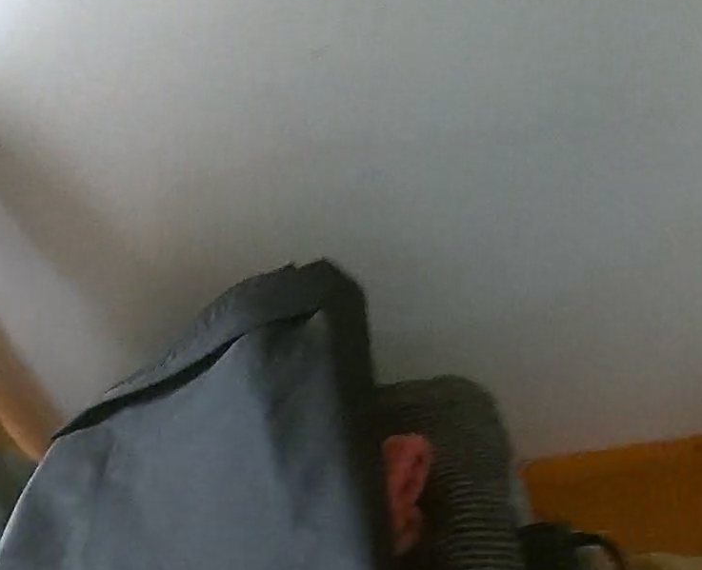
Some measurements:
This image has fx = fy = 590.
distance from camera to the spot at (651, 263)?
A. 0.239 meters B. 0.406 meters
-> A
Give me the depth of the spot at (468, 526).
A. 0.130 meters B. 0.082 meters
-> A
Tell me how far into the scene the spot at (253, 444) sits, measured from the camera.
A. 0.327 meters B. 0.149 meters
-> B
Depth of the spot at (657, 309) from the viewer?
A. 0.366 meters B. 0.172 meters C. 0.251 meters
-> C
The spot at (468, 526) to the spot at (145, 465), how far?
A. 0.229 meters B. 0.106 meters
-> B
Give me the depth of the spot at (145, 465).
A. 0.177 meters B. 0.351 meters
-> A
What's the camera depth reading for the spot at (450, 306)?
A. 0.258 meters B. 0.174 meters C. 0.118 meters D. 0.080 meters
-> A
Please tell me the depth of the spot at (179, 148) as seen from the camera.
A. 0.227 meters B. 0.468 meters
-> A
